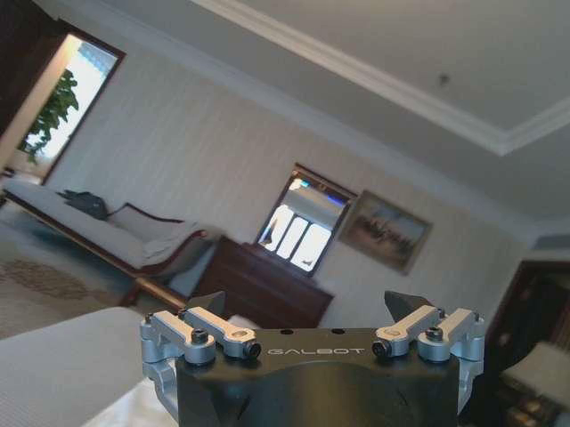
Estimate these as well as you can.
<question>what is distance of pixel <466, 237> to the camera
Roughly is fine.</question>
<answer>349 centimeters</answer>
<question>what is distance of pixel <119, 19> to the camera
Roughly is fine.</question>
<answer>384 centimeters</answer>
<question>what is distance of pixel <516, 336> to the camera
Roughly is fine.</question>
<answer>312 centimeters</answer>
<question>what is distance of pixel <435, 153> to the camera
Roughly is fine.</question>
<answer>315 centimeters</answer>
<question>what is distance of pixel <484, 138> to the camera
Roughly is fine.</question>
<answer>263 centimeters</answer>
